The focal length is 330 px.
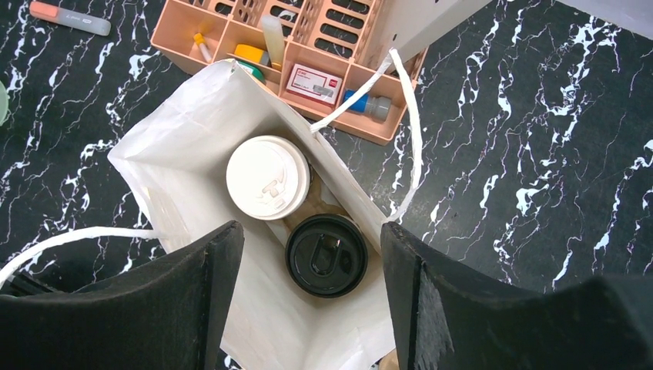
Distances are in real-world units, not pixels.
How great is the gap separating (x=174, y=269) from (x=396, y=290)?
7.4 cm

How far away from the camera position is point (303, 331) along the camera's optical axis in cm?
31.5

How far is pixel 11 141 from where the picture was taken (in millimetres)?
501

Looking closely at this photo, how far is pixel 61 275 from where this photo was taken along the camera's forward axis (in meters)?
0.49

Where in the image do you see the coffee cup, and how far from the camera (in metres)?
(326, 255), 0.341 metres

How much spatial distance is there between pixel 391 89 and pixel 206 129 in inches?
10.01

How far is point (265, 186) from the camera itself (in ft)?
1.13

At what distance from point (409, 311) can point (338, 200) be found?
1.075 feet

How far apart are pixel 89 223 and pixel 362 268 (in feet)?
1.38

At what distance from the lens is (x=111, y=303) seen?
59mm

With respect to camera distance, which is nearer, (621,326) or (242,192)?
(621,326)

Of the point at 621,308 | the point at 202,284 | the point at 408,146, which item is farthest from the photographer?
the point at 408,146

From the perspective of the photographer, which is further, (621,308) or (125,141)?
(125,141)

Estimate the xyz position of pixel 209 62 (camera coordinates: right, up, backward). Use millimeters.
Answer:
(-149, 161, -422)

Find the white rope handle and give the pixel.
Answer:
(416, 142)

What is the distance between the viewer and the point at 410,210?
0.48 meters

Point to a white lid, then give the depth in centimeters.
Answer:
(266,177), 34.3 centimeters

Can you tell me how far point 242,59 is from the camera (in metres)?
0.43

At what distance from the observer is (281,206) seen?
0.34 meters

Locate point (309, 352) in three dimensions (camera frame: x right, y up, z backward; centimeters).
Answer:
(-1.5, -13.9, -28.2)
